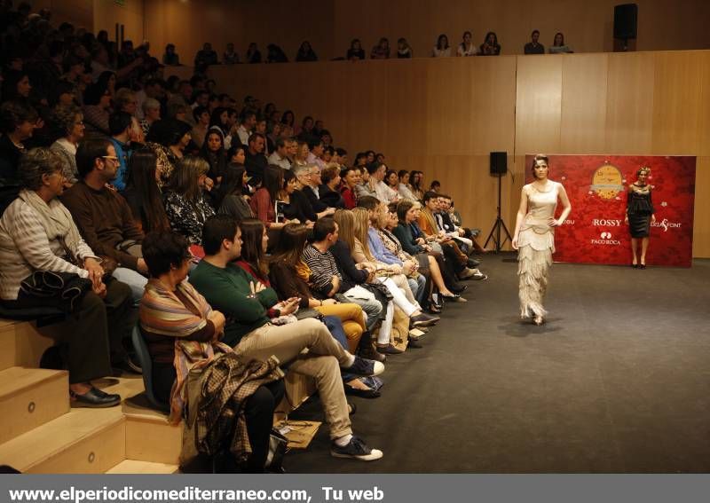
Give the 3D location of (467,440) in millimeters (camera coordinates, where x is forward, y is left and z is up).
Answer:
(3533, -547, -922)

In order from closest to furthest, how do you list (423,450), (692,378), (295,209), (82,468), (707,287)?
(82,468), (423,450), (692,378), (295,209), (707,287)

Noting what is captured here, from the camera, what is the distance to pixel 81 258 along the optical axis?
344 centimetres

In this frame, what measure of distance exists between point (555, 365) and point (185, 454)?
114 inches

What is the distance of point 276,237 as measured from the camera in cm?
551

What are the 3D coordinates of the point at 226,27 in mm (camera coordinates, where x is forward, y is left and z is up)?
(14438, 2555, 4455)

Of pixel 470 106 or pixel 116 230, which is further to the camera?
pixel 470 106

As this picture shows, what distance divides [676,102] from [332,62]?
552cm

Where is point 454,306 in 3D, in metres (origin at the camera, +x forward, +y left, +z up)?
(7.04, -0.97, -0.53)

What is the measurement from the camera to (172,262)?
293cm

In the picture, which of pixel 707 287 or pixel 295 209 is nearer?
pixel 295 209

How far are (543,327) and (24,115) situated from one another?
421cm

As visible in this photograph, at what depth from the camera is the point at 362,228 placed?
5574mm

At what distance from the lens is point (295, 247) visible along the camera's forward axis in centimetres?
432

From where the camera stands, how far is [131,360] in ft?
11.8

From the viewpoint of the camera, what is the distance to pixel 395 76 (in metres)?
12.1

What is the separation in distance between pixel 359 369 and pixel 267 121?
22.3 ft

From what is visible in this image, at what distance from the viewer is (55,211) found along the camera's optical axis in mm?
3350

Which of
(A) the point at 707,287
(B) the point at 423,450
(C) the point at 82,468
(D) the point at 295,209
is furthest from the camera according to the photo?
(A) the point at 707,287

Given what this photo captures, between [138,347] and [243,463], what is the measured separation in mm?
624

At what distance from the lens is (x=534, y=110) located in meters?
11.5

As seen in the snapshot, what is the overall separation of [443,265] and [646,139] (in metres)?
5.58

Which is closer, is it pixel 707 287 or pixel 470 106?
pixel 707 287
